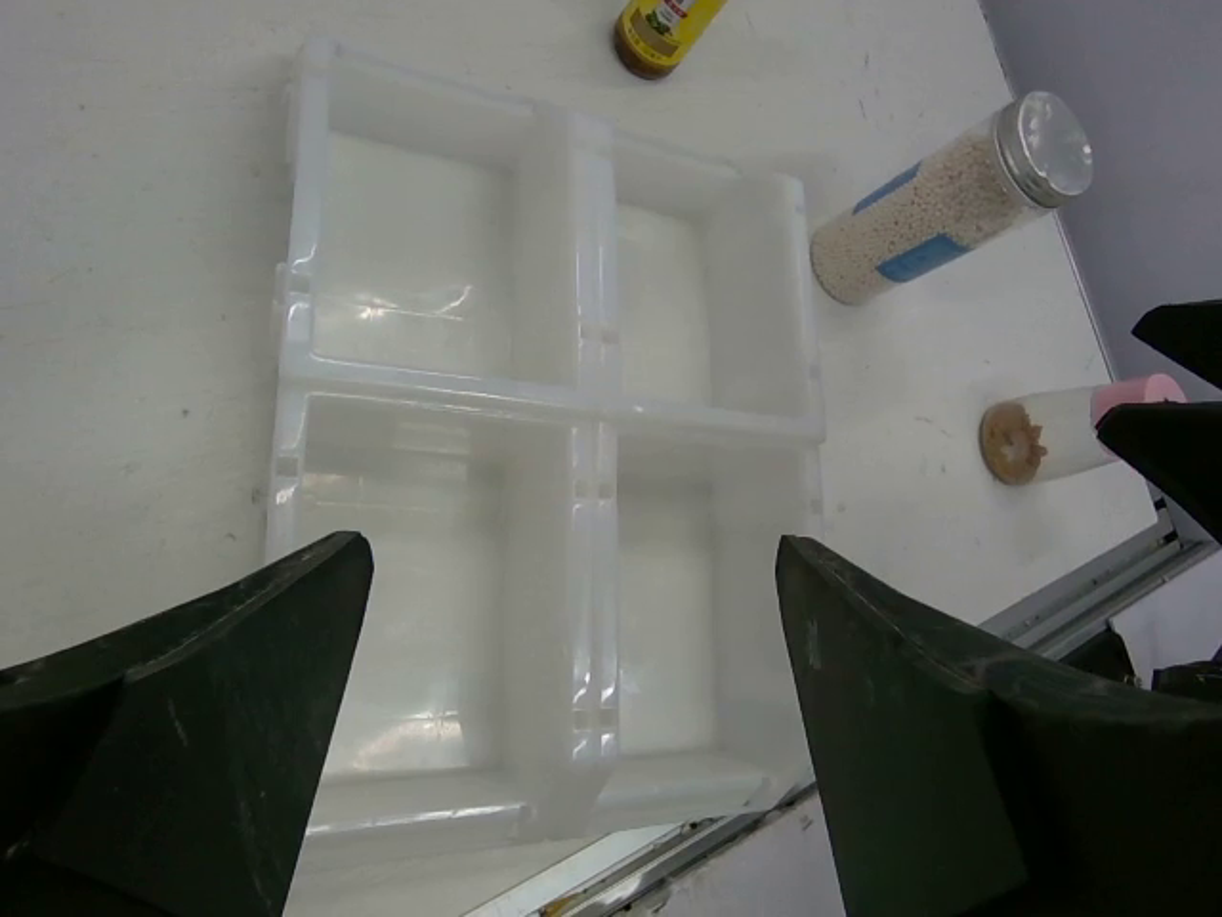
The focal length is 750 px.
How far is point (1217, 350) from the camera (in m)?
0.268
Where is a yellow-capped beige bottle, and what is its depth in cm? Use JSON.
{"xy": [655, 29], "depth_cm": 41.8}
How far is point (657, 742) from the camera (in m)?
0.378
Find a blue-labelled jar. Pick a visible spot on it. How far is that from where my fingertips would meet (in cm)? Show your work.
Where the fingertips would meet: at (569, 550), depth ~ 14.9 cm
Blue-labelled jar: at (1020, 163), depth ~ 36.1 cm
Forward = object depth - fingertip depth = 36.1 - 14.9 = 21.2 cm
Right of the fingertips ~ 21.2 cm
Down from the fingertips ~ -16.4 cm
Distance = sqrt(forward**2 + right**2 + down**2) = sqrt(21.2**2 + 21.2**2 + (-16.4)**2) = 34.2 cm
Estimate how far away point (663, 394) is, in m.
0.417
